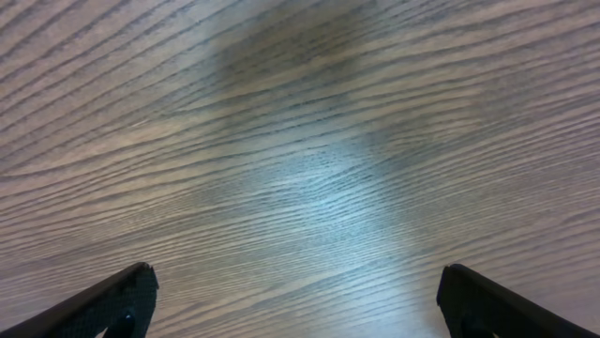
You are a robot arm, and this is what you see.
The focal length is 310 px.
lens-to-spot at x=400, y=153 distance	0.196 m
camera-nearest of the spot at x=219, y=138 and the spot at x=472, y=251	the spot at x=219, y=138
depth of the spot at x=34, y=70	0.172 m
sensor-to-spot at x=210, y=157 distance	0.199 m
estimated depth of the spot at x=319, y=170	0.203 m
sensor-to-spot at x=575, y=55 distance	0.165 m
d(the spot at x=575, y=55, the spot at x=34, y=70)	0.302 m
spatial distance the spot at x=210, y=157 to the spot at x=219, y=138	0.016 m
